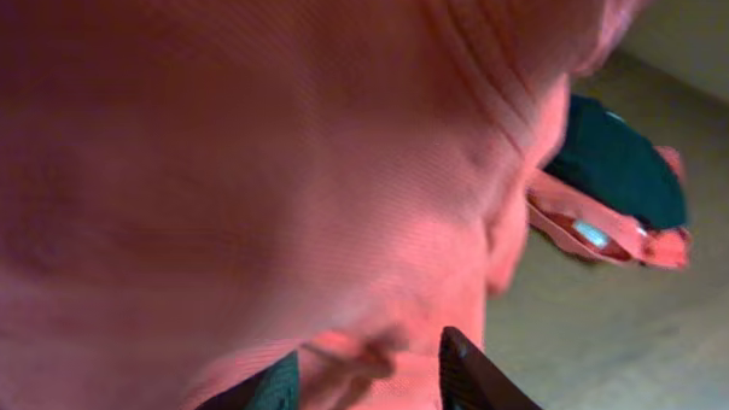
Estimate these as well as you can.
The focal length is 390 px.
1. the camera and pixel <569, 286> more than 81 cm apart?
No
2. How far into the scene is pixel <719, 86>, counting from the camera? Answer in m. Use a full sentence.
From the viewpoint of this photo, pixel <719, 86> is 0.586 m away.
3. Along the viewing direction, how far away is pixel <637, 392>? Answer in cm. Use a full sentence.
Measured from the camera, pixel <637, 392> is 33.9 cm away.
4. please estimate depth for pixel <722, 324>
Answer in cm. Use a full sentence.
The camera sees pixel <722, 324> at a depth of 37.1 cm.
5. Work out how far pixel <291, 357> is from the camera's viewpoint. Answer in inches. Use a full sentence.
The range from the camera to pixel <291, 357> is 3.4 in.
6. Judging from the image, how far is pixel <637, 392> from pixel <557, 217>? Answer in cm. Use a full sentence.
From pixel <637, 392> to pixel <557, 217> it is 18.3 cm.
